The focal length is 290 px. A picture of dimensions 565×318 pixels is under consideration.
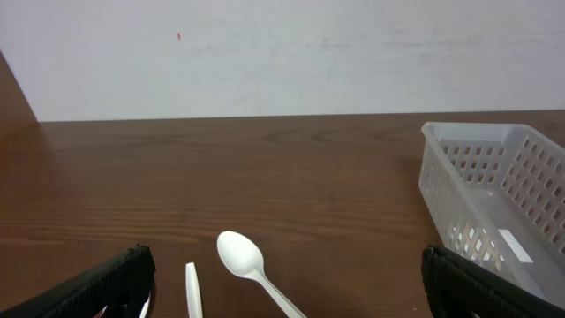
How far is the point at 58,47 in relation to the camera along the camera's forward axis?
0.529m

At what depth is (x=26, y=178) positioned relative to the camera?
1.413ft

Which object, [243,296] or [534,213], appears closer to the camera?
[243,296]

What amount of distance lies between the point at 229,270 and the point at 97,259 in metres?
0.146

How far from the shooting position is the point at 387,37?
52.2 cm

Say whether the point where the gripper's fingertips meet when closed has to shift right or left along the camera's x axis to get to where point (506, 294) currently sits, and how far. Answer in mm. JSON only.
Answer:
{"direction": "right", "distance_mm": 49}

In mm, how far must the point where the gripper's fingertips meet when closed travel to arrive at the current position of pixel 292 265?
209

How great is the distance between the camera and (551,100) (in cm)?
59.6

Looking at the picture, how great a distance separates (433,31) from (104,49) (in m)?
0.608

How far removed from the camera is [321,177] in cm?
42.1

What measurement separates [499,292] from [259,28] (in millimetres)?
530

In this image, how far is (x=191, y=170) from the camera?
17.47 inches

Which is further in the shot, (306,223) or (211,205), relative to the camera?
(211,205)

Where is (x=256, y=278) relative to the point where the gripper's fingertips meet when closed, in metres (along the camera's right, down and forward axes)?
(-0.026, 0.080, 0.178)

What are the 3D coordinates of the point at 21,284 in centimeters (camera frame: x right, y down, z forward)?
(-25.6, 12.2, 27.6)

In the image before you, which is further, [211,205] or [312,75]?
[312,75]

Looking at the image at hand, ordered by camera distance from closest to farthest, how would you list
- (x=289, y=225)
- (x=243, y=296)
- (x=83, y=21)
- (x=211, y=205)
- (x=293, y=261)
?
(x=243, y=296) → (x=293, y=261) → (x=289, y=225) → (x=211, y=205) → (x=83, y=21)

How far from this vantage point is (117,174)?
1.436ft

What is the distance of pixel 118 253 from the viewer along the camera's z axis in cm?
30.9

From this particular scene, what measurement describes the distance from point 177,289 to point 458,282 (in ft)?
0.853

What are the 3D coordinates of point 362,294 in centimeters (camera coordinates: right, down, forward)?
(7.1, 12.4, 26.2)

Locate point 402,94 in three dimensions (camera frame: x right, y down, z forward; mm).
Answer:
(239, -132, 583)

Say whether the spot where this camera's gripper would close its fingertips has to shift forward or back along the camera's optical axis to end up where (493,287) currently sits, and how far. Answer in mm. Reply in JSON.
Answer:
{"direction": "back", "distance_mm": 30}

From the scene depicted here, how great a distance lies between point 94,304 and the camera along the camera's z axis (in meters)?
0.068

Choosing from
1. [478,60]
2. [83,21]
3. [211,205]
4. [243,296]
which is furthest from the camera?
[478,60]

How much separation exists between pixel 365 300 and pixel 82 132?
0.602m

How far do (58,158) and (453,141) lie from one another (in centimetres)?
61.1
